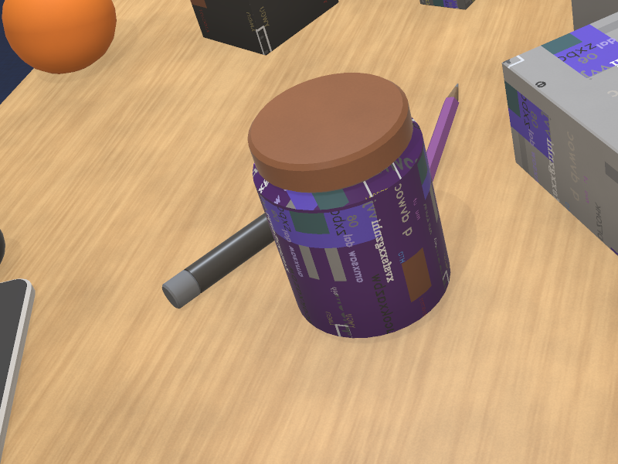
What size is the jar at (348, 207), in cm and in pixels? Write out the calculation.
True span: about 11.9 cm
Edges: (321, 77), (375, 336)
Span in the image = sqrt((375 - 321)^2 + (336 - 77)^2) = 265 px
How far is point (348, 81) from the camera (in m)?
0.430
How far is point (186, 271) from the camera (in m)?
0.500
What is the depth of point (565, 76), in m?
0.461
